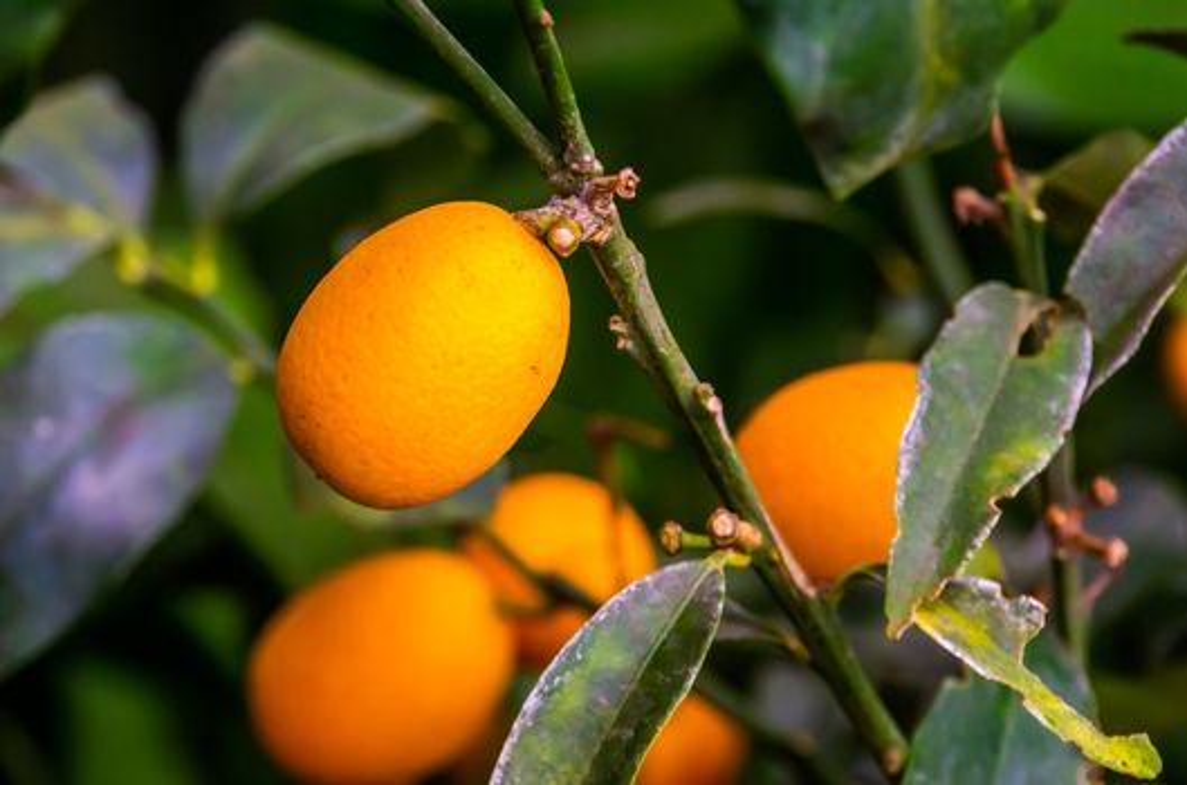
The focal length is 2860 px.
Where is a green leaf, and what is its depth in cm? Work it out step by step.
Position in the image: (977, 431)
Endpoints: (891, 633), (1040, 301)
Size in the image = √((1040 - 891)² + (633 - 301)²) = 364 px
Real size ≈ 3.8 cm
Distance from the camera = focal length × real size / size in the image = 2860 × 3.8 / 364 = 29.9 cm
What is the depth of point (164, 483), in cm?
41.4
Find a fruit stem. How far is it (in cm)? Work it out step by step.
Position in the image: (748, 499)
Endpoints: (604, 247), (896, 772)
Size in the image = √((896 - 604)² + (772 - 247)²) = 601 px
Real size ≈ 6.4 cm
Distance from the camera = focal length × real size / size in the image = 2860 × 6.4 / 601 = 30.5 cm
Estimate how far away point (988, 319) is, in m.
0.32
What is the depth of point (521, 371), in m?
0.29
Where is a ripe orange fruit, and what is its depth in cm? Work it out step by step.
Position in the image: (425, 355)
Endpoints: (321, 476), (528, 232)
Size in the image = √((528 - 321)² + (476 - 232)²) = 320 px
Real size ≈ 3.2 cm
Distance from the camera = focal length × real size / size in the image = 2860 × 3.2 / 320 = 28.6 cm
